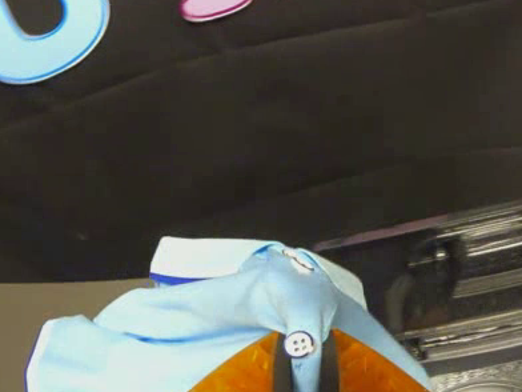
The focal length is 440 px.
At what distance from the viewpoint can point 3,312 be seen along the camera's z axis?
384 millimetres

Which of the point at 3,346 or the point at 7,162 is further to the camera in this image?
the point at 7,162

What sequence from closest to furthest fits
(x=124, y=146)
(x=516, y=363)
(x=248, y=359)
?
1. (x=248, y=359)
2. (x=516, y=363)
3. (x=124, y=146)

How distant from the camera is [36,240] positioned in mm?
986

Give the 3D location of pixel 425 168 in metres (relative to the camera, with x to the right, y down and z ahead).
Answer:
(0.334, -0.061, 0.845)

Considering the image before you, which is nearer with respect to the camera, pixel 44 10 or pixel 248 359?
pixel 248 359

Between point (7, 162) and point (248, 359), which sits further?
point (7, 162)

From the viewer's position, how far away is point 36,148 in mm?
791

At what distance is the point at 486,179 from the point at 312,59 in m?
0.495

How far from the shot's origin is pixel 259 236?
3.214 ft

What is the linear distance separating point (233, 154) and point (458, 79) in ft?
1.467

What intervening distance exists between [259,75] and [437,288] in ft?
1.637

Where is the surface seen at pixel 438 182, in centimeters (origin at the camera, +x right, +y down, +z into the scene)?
(37.4, -3.0, 86.8)

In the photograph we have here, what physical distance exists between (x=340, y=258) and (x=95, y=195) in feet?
2.205

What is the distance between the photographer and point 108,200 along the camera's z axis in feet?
2.936

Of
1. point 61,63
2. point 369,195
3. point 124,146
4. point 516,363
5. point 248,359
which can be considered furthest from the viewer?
point 369,195

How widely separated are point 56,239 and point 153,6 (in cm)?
67.4

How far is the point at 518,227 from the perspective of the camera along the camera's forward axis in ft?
1.052

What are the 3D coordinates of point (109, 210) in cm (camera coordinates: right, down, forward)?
(-32.9, 3.9, 91.3)

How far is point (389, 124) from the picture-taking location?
0.773 meters

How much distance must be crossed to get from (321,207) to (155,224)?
0.366m

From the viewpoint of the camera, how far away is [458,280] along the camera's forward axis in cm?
36.9

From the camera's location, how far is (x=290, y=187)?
881 millimetres
